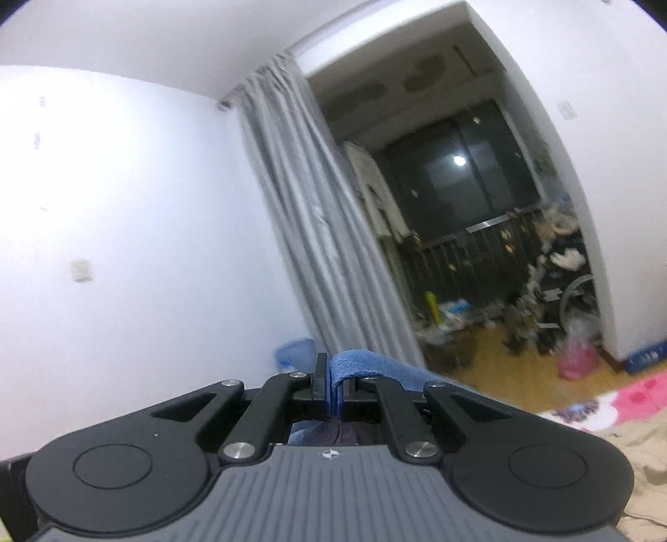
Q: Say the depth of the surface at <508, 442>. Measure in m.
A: ~0.057m
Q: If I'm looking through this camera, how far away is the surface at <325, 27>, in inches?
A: ~61.3in
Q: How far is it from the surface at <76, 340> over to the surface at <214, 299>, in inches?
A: ~30.5in
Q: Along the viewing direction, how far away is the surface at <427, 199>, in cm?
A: ~316.4cm
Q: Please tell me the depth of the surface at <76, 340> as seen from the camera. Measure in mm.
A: ~923mm
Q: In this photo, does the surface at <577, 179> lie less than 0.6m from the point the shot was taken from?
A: No
